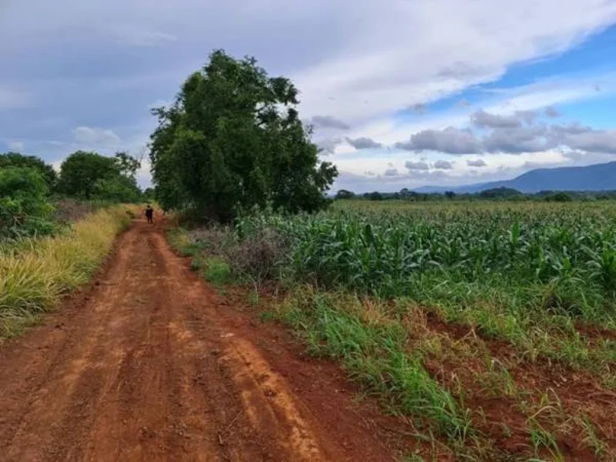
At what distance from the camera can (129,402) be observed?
4230 mm

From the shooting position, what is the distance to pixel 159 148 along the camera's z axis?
29047 millimetres

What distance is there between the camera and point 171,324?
22.6 ft

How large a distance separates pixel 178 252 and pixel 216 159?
255 inches

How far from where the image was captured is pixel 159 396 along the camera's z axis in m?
4.36

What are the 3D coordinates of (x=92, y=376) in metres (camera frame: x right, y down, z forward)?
(-2.17, 1.47, 4.86)

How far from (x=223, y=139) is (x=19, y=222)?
11.1 metres

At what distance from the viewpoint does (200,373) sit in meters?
4.98

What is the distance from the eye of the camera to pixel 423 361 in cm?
484

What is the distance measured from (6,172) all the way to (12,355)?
811 cm

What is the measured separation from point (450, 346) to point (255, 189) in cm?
1797

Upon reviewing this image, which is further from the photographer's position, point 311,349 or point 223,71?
point 223,71

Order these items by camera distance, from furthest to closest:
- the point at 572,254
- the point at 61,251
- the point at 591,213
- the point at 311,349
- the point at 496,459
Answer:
the point at 591,213
the point at 61,251
the point at 572,254
the point at 311,349
the point at 496,459

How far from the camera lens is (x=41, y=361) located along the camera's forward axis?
5383 mm

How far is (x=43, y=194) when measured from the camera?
510 inches

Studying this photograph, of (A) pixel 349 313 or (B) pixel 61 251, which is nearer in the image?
(A) pixel 349 313

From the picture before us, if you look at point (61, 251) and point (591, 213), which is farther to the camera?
point (591, 213)

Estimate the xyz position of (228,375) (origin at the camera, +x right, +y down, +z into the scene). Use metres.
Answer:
(-0.80, 1.47, 4.90)

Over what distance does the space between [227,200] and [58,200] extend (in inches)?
438

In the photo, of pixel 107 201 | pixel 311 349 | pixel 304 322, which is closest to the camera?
pixel 311 349

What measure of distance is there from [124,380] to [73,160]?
189 ft

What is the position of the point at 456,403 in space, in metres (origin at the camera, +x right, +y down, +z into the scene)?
(1.24, 1.44, 4.01)

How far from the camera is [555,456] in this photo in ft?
10.8
